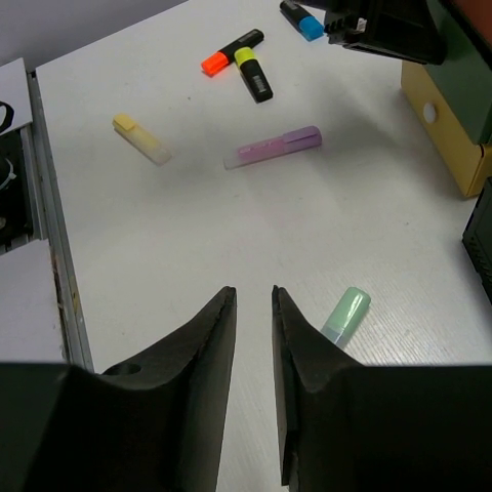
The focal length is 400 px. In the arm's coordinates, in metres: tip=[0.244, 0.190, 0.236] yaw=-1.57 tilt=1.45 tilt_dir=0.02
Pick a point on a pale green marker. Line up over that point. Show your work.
Pale green marker: pixel (349, 313)
Going straight down, the gripper lands at: (306, 410)
Offset right in the picture ≈ 0.042 m
Offset up in the picture ≈ 0.077 m
Picture right, in the arm's axes = (cos(yaw), sin(yaw)) = (cos(-1.57), sin(-1.57)) = (0.001, -1.000)
Picture up, in the arm's axes = (-sin(yaw), cos(yaw)) = (1.000, 0.001)
Move = offset right × picture right + offset up × picture up = 0.042 × (0.001, -1.000) + 0.077 × (1.000, 0.001) = (0.077, -0.042) m
Target = tip + move = (0.244, 0.190) + (0.077, -0.042) = (0.321, 0.148) m
Distance to move = √(0.077² + (-0.042)²) = 0.088 m
Lined up before moving (within 0.02 m)? 0.088 ≥ 0.02, so no
